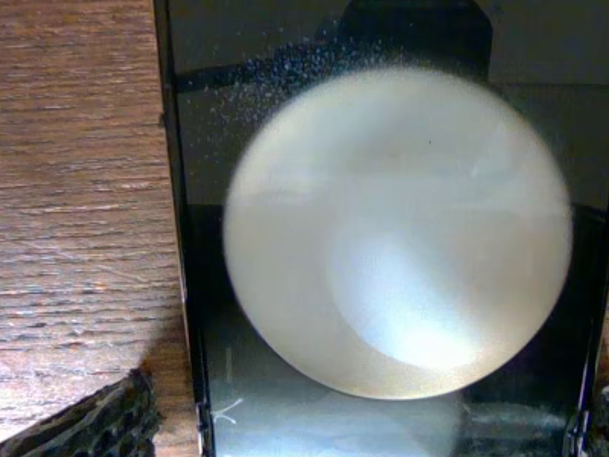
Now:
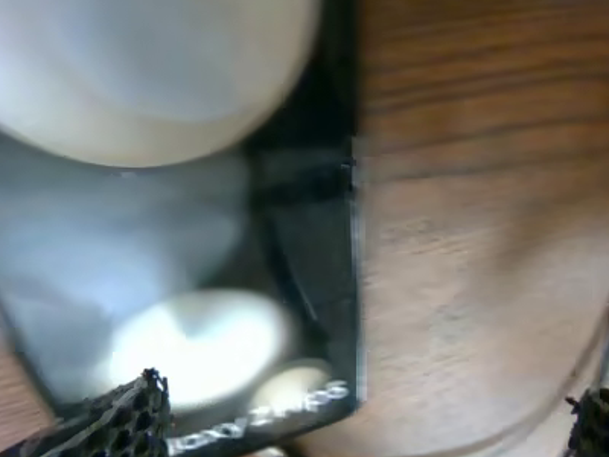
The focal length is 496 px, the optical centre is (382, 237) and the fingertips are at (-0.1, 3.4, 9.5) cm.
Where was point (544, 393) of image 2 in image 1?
out of view
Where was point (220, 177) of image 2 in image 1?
[431, 419]
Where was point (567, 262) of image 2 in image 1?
out of view
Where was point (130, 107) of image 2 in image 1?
[372, 346]
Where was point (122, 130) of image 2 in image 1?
[361, 364]
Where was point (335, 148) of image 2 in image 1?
[559, 415]
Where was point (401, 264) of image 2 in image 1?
out of view
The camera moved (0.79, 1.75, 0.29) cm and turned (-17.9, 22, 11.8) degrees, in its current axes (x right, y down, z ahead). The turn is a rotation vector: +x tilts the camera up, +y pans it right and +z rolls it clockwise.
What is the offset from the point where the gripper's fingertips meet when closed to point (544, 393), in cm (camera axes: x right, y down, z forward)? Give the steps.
Match in image 1: out of view, so can't triangulate
Estimated depth ≈ 20.7 cm
Right of the camera = (x - centre x) × depth / focal length = (544 - 382) × 20.7 / 496 = 6.8 cm
Down from the camera = (y - centre y) × depth / focal length = (393 - 237) × 20.7 / 496 = 6.5 cm
Offset = (right, down, depth) - fingertips = (6.8, 6.5, 20.7) - (-0.1, 3.4, 9.5) = (6.9, 3.1, 11.2) cm
Between the fingers? no
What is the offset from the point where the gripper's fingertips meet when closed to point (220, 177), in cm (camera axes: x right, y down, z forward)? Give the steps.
Match in image 1: (431, 419)
Lens distortion: small
With the camera's turn undone = (431, 419) rotated by (17.9, -22, -11.8) degrees = (259, 265)
Parallax in y = 265 - 177 = 88 px
Pixels from centre = 265 - 237 = 28 px
Depth = (focal length × move down - pixels from centre × move ahead) / parallax = (496 × 1.75 - 28 × 0.29) / 88 = (868 - 8.12) / 88 = 859.88 / 88 = 9.8 cm
Right of the camera = (x - centre x) × depth / focal length = (220 - 382) × 9.8 / 496 = -3.2 cm
Down from the camera = (y - centre y) × depth / focal length = (177 - 237) × 9.8 / 496 = -1.2 cm
Offset = (right, down, depth) - fingertips = (-3.2, -1.2, 9.8) - (-0.1, 3.4, 9.5) = (-3.1, -4.6, 0.3) cm
Between the fingers? no
